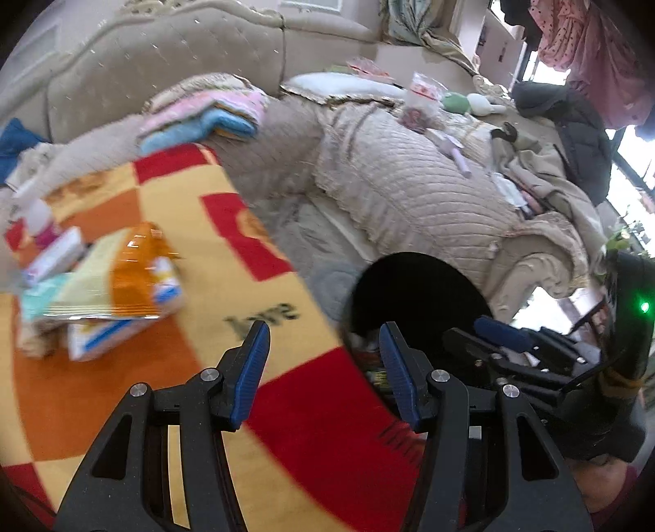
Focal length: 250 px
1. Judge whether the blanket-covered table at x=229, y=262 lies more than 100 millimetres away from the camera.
Yes
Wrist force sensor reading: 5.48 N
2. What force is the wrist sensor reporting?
5.48 N
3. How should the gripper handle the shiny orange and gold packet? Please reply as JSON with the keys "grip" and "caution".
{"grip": "pinch it gently by an edge", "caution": "avoid squeezing hard, as the packet could crumple or burst"}
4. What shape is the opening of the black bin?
The opening of the bin is round.
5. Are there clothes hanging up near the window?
Yes, there are.
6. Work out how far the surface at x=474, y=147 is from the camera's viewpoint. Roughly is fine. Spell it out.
Seven hundred ninety-nine millimetres
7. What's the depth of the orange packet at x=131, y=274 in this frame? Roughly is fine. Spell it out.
One hundred forty-six millimetres
